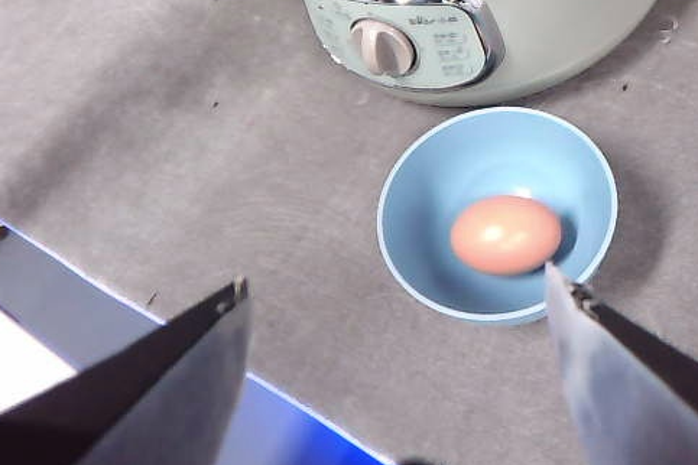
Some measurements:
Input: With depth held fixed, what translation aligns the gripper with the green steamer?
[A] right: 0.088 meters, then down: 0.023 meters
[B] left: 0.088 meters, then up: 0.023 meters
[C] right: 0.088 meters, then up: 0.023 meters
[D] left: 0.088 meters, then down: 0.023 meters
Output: C
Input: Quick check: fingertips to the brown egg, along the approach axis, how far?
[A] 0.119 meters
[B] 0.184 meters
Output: B
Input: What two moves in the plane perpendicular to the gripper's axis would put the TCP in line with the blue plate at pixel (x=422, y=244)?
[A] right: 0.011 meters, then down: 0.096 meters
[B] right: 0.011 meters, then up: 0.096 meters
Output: A
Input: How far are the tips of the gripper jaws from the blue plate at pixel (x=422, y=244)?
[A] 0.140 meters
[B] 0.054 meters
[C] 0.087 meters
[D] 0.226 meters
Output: D
